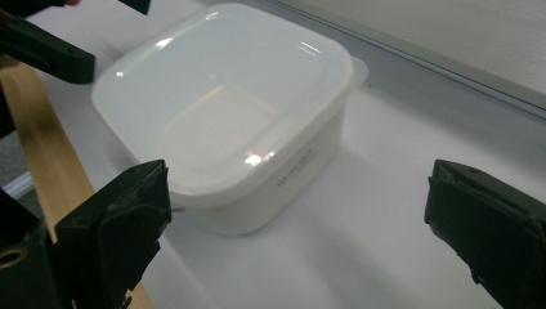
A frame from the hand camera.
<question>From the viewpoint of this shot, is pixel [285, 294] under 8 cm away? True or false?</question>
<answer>false</answer>
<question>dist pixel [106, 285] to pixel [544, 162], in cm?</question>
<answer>It comes to 21.6 cm.</answer>
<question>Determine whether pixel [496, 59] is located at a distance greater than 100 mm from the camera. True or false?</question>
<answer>true</answer>
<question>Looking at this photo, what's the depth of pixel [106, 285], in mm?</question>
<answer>Estimated at 58 mm.</answer>
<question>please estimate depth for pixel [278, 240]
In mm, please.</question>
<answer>About 160 mm.</answer>
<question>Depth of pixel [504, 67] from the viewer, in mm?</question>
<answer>Pixel [504, 67] sits about 181 mm away.</answer>
